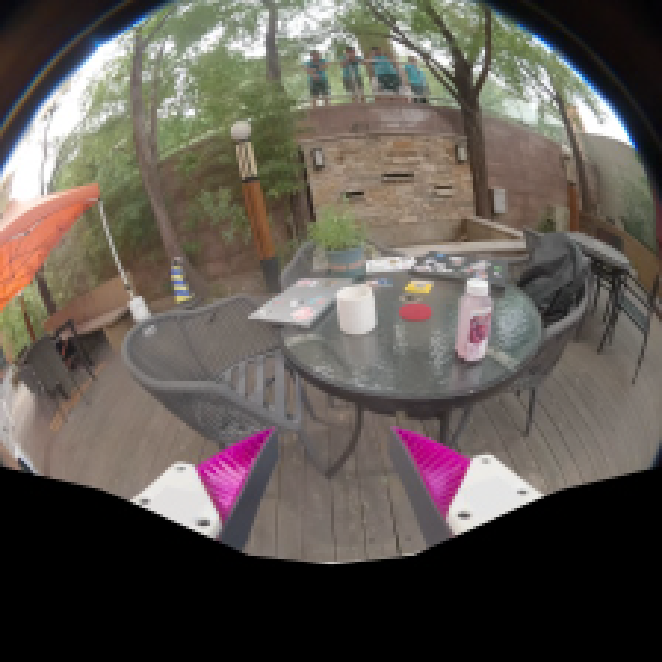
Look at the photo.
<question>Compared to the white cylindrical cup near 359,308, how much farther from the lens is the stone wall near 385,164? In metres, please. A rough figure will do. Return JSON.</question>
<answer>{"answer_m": 2.6}</answer>
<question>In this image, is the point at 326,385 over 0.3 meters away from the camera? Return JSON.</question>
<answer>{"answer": true}</answer>
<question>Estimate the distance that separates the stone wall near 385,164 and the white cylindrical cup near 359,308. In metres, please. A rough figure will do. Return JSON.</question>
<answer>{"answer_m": 3.6}</answer>
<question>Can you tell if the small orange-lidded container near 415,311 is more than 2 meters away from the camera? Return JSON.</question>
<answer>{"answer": false}</answer>
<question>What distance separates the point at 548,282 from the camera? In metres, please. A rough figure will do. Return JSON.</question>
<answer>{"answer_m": 0.7}</answer>
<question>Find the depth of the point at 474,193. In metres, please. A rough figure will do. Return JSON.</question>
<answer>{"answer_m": 3.4}</answer>
